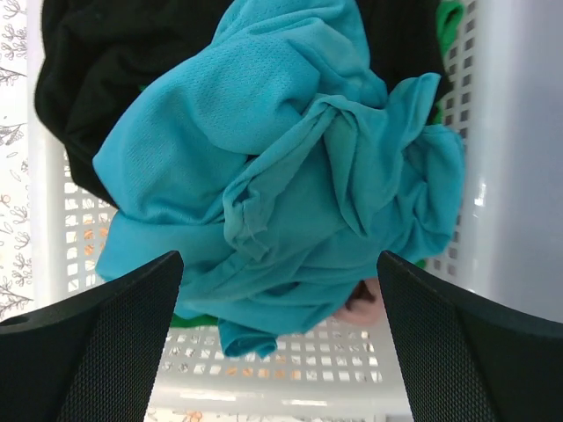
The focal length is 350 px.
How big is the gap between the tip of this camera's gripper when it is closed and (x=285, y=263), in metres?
0.036

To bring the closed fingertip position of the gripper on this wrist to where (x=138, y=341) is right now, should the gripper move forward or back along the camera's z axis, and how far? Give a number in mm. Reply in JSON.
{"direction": "back", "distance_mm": 44}

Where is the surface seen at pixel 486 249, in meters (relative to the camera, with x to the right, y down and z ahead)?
(0.117, 0.020, 0.195)

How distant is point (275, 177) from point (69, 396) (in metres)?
0.109

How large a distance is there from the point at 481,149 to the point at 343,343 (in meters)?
0.152

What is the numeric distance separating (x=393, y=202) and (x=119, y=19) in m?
0.177

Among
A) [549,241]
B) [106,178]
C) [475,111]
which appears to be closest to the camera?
[106,178]

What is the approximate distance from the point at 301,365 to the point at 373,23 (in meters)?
0.212

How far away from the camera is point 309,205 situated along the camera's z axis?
0.176m

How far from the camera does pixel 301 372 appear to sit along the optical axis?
0.721 ft

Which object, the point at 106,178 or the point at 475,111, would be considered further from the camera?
the point at 475,111

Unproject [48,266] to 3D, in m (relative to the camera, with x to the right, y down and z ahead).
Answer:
(-0.140, 0.031, 0.205)

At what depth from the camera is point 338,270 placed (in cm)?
19.8

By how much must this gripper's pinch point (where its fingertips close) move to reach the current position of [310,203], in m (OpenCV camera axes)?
(0.016, -0.025, 0.026)

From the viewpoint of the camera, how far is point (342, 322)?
0.254m

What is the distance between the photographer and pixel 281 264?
184 mm

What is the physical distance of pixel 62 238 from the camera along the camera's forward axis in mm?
211

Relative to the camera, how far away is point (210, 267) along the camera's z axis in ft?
0.589

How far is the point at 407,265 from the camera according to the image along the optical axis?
12.2cm

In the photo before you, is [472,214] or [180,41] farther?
[472,214]

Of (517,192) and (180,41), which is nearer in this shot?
(180,41)

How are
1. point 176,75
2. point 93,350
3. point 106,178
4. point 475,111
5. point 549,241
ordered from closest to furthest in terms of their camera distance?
1. point 93,350
2. point 176,75
3. point 106,178
4. point 475,111
5. point 549,241

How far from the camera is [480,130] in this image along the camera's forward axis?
0.637 ft

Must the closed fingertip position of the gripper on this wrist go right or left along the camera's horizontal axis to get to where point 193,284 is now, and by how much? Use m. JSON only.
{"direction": "left", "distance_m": 0.044}

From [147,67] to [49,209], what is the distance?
0.104 m

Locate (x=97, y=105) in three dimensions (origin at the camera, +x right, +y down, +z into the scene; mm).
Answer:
(-97, -58, 180)

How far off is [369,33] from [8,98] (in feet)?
1.024
